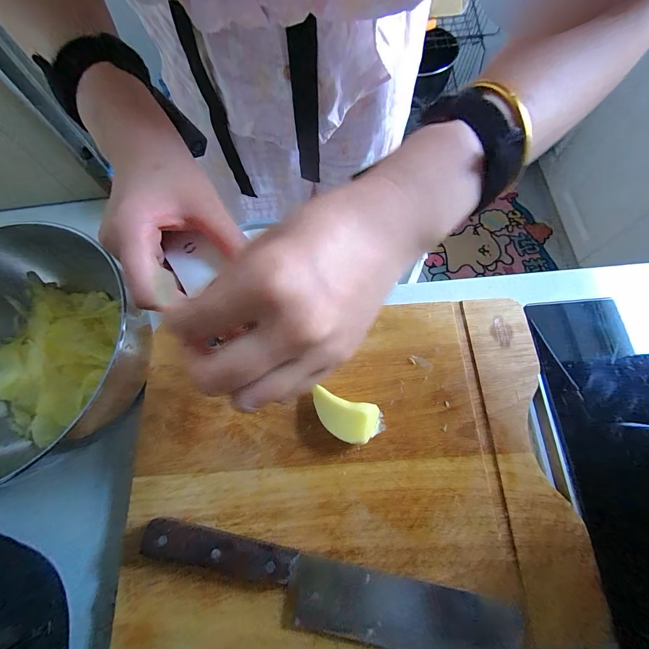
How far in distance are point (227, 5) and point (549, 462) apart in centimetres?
45.1

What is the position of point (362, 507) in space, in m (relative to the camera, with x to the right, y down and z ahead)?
(0.032, 0.155, 0.257)

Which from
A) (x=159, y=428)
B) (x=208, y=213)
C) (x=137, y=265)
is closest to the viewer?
(x=137, y=265)

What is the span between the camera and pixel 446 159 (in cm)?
16.4

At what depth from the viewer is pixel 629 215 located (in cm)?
99.5

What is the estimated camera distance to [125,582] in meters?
0.247

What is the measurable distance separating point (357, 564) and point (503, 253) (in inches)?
51.91

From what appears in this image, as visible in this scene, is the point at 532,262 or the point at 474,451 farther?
the point at 532,262

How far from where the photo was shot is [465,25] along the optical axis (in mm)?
866

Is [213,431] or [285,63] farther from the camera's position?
[285,63]

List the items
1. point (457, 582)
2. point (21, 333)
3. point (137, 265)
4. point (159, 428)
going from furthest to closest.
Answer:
point (21, 333)
point (159, 428)
point (457, 582)
point (137, 265)

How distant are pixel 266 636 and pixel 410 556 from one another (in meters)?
0.124

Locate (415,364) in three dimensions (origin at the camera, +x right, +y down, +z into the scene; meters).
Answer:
(0.088, 0.040, 0.297)

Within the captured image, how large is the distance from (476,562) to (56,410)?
15.16 inches

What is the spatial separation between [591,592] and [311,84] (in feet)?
1.839

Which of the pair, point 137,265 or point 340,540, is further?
point 340,540

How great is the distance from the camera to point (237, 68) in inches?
14.67

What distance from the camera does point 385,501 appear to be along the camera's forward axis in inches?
10.17

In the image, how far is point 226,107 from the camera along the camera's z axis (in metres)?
0.416

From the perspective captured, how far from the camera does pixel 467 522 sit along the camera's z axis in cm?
25.1

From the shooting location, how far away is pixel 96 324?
0.317 metres

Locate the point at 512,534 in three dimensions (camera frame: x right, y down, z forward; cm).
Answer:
(15.3, 17.2, 24.7)

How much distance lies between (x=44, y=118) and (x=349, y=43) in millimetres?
1355
